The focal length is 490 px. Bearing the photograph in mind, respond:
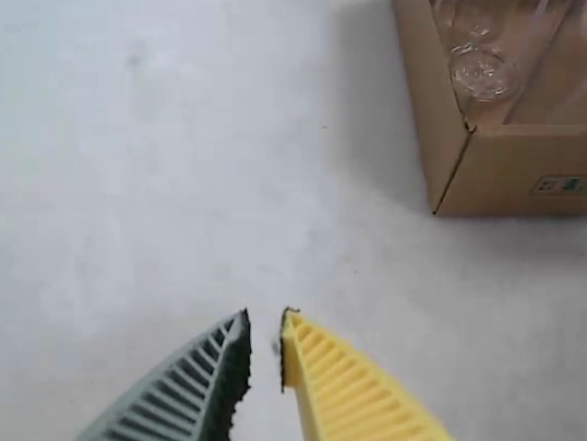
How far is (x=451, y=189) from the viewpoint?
18.2cm

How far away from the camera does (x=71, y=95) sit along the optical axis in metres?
0.219

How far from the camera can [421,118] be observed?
0.690 feet

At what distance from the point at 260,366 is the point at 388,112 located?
12.4 cm

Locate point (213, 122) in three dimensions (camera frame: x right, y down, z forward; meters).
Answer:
(-0.035, -0.043, 0.218)

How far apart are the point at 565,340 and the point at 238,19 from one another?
0.650 feet

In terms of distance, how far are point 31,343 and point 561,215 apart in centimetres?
20.8

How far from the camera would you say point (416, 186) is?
0.687ft

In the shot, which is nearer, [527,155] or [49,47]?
[527,155]

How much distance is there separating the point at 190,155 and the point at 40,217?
6.5 centimetres

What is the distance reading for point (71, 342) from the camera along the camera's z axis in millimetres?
176

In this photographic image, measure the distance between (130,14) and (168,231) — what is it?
118 mm

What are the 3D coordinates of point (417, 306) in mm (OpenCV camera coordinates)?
(46, 32, 187)

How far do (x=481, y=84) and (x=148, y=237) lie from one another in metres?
0.159

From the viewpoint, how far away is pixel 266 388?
0.173m

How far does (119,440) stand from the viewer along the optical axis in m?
0.084

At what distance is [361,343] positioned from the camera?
0.589 ft

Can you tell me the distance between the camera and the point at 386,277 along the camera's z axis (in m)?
0.192

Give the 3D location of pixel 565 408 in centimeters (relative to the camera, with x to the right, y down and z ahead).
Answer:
(9.3, 6.4, 17.3)

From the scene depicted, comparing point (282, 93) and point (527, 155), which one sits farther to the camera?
point (282, 93)
